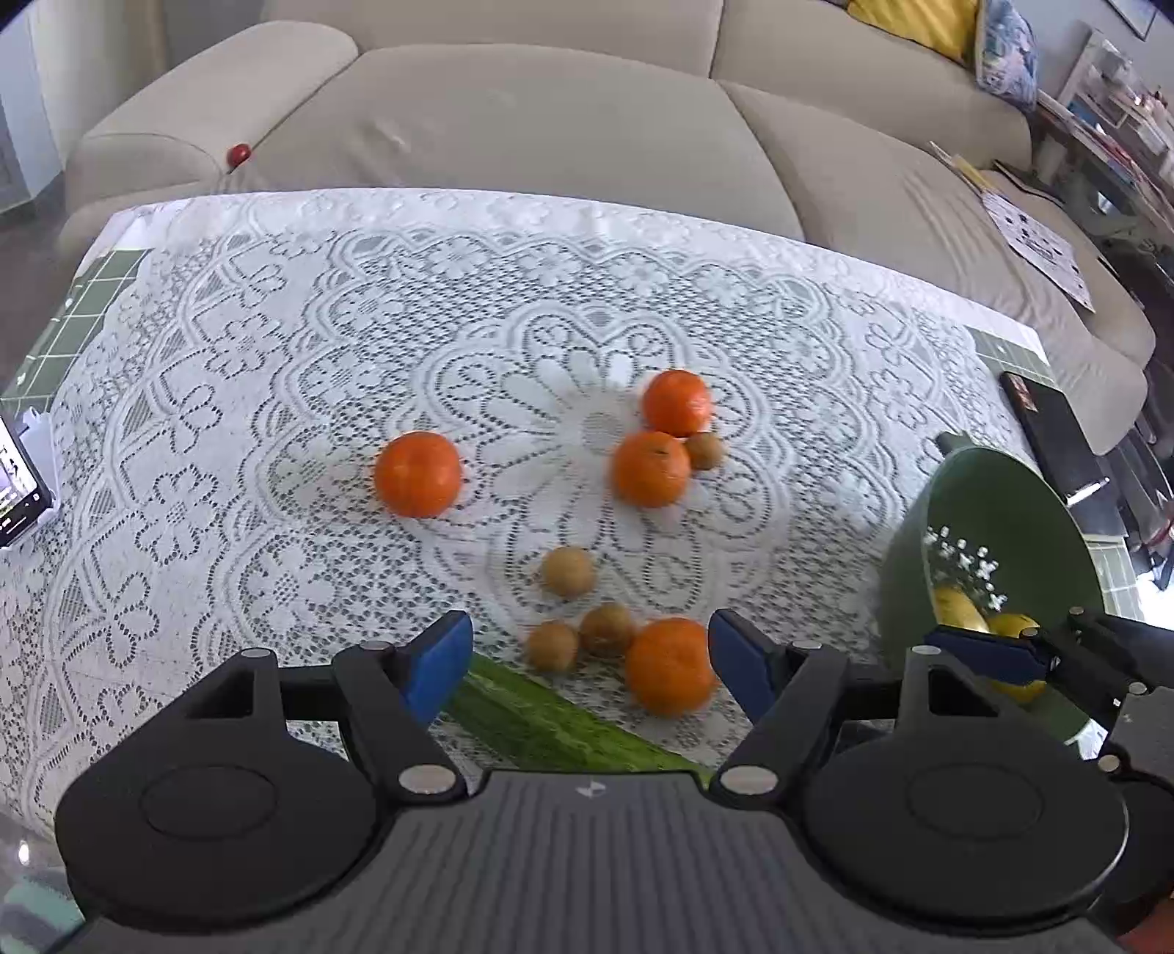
<question>if the fingers only open to 0.04 m, is the yellow fruit at [552, 647] narrow enough for them?
A: Yes
B: No</question>
<answer>A</answer>
<question>In terms of width, is the small brown fruit at [609, 627] larger than 0.053 m?
A: Yes
B: No</question>
<answer>B</answer>
<question>Relative to the yellow fruit at [552, 647], where is the small brown fruit at [609, 627] along the camera's left/right, up/down and forward/back axes?
A: 0.03 m to the right; 0.01 m up; 0.01 m forward
B: 0.03 m to the left; 0.01 m up; 0.01 m forward</question>
<answer>A</answer>
